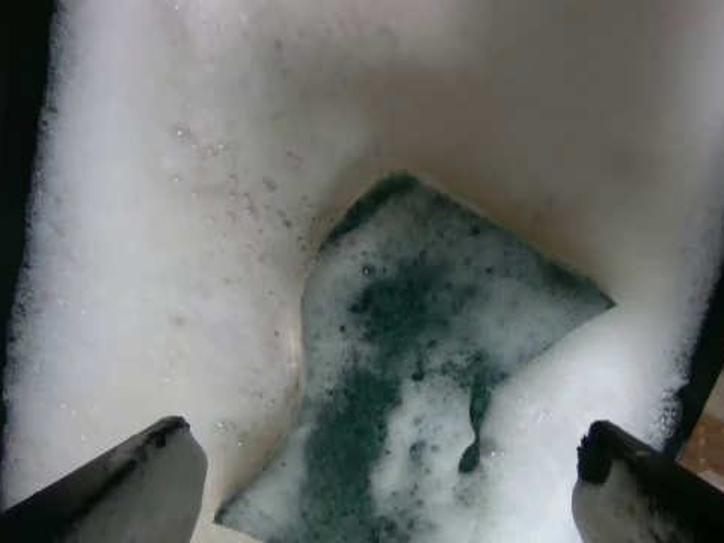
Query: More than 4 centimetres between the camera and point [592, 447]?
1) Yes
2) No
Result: 1
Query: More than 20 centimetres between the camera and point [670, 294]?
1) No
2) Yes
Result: 1
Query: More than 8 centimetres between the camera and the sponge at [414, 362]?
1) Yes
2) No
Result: 1
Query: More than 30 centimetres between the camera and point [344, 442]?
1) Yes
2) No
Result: 2
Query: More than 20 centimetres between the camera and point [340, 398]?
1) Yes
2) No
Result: 2
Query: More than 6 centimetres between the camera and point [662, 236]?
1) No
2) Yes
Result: 2
